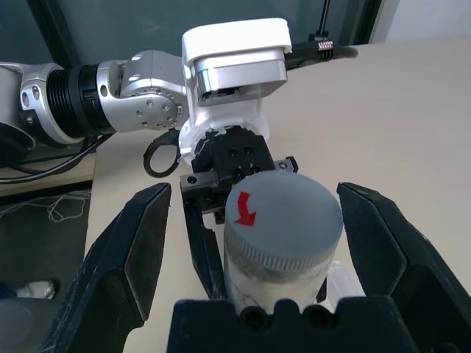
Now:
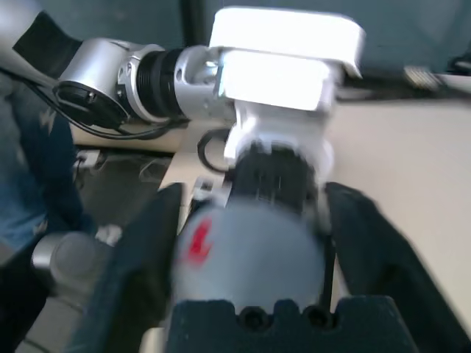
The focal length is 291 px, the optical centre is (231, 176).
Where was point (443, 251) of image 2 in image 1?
hidden
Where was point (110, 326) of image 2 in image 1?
on the gripper
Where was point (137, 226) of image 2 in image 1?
on the gripper
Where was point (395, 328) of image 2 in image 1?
on the gripper
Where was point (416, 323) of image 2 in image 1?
on the gripper
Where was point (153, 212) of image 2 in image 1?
on the gripper
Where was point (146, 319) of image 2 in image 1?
on the gripper
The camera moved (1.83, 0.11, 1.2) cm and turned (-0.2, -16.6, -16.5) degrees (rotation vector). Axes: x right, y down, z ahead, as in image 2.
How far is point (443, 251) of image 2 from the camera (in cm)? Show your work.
Match in image 1: hidden, so can't triangulate
Depth by eye ≈ 30.3 cm
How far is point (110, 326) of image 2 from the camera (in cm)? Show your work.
Match in image 1: it moves with the camera, so can't triangulate
Depth by eye ≈ 6.5 cm
